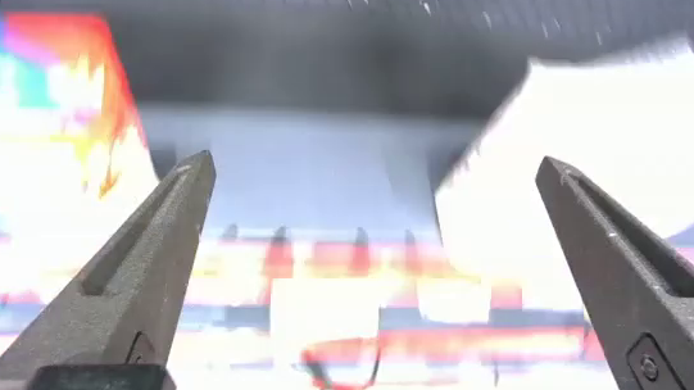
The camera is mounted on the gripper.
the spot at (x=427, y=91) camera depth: 44.9 centimeters
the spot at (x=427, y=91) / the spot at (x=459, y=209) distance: 16.9 centimeters
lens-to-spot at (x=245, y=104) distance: 39.8 centimeters
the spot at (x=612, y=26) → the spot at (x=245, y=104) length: 47.3 centimeters
